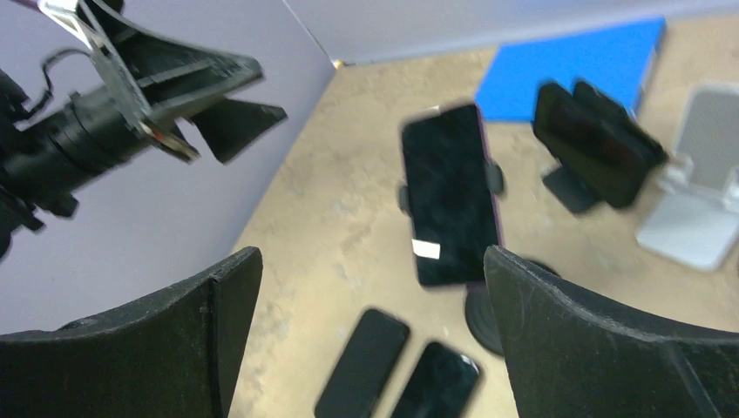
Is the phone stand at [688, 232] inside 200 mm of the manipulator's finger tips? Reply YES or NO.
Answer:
NO.
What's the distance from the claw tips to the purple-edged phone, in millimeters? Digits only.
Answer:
159
